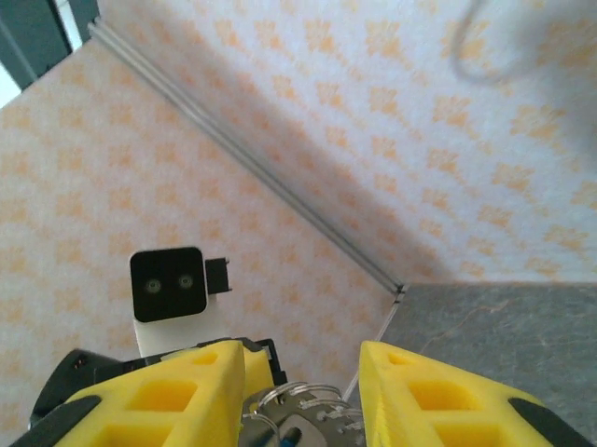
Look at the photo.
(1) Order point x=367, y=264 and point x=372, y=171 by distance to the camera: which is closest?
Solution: point x=372, y=171
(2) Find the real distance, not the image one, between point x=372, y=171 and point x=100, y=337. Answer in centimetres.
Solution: 62.2 cm
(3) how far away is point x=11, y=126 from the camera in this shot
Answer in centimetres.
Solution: 71.6 cm
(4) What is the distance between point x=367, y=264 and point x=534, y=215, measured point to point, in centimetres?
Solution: 48.5 cm
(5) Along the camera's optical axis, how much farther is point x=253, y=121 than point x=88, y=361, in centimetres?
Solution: 49.3 cm
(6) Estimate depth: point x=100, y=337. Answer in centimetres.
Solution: 72.1 cm
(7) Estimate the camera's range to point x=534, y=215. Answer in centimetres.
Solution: 50.7 cm
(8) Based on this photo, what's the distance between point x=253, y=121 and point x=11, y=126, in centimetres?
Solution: 47.6 cm
